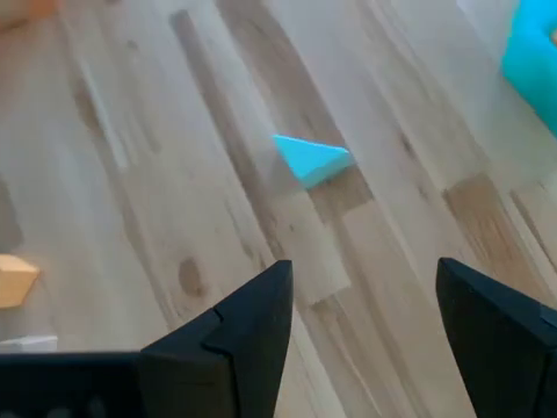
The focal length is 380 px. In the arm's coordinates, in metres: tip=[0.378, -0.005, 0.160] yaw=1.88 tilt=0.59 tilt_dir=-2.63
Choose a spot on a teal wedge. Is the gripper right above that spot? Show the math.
Teal wedge: at (310, 159)
Going straight down, the gripper lands at: (379, 284)
Offset right in the picture ≈ -0.047 m
Offset up in the picture ≈ 0.084 m
Picture right, in the arm's axes = (cos(yaw), sin(yaw)) = (cos(1.88), sin(1.88)) = (-0.304, 0.953)
Picture up, in the arm's axes = (-sin(yaw), cos(yaw)) = (-0.953, -0.304)
Move = offset right × picture right + offset up × picture up = -0.047 × (-0.304, 0.953) + 0.084 × (-0.953, -0.304) = (-0.066, -0.070) m
New position = tip + move = (0.378, -0.005) + (-0.066, -0.070) = (0.312, -0.075) m
Distance to move = √((-0.066)² + (-0.070)²) = 0.096 m
Lined up (within 0.02 m)? 0.096 ≥ 0.02, so no
